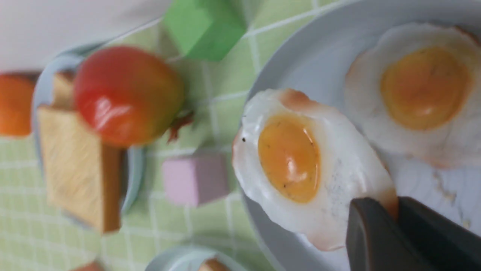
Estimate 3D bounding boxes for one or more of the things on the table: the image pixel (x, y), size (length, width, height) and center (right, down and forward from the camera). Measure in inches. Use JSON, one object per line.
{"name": "pink block", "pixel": [195, 180], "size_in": [1.4, 1.4, 1.4], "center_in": [-1.3, 1.3, 10.4]}

